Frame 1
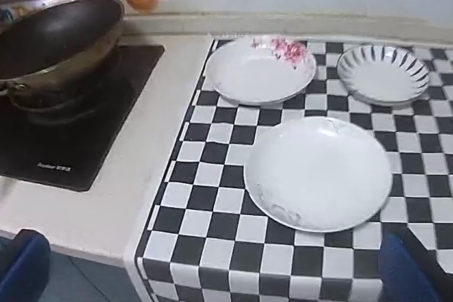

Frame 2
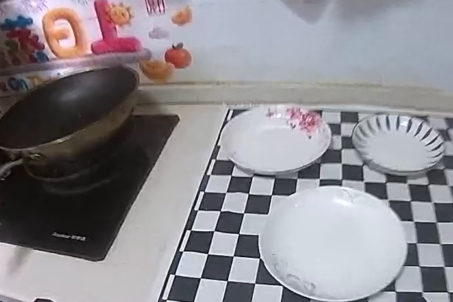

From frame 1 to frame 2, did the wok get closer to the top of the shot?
no
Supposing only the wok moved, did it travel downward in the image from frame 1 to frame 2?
yes
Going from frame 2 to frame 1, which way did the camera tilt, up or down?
down
